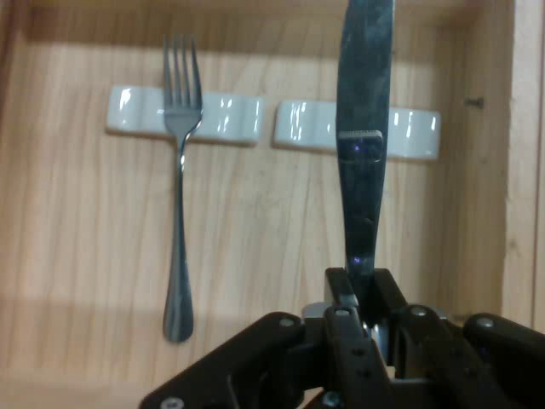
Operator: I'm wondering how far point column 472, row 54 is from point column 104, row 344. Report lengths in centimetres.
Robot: Estimated: 32.9 centimetres.
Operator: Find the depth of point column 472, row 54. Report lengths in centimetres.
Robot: It's roughly 36.5 centimetres from the lens.
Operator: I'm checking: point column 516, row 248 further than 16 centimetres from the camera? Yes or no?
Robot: Yes
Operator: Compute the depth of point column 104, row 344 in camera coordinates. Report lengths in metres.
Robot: 0.363 metres from the camera.
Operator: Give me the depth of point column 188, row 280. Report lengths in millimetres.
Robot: 364 millimetres or so.
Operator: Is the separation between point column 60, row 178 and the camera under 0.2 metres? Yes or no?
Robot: No
